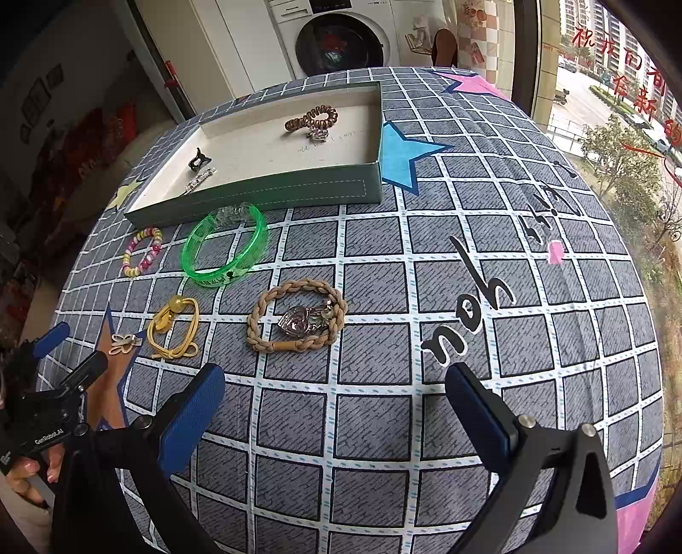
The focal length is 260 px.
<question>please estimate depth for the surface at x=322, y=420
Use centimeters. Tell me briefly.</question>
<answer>Estimated at 12.2 centimeters.</answer>
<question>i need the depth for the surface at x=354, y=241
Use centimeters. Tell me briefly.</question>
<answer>The surface at x=354, y=241 sits about 17.2 centimeters away.</answer>
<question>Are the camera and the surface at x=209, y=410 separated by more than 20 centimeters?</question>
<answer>No.</answer>
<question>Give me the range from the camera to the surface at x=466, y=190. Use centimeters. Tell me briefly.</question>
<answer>About 17.5 centimeters from the camera.</answer>
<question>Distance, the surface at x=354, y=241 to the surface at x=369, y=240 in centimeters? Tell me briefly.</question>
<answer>Close to 1.0 centimeters.</answer>
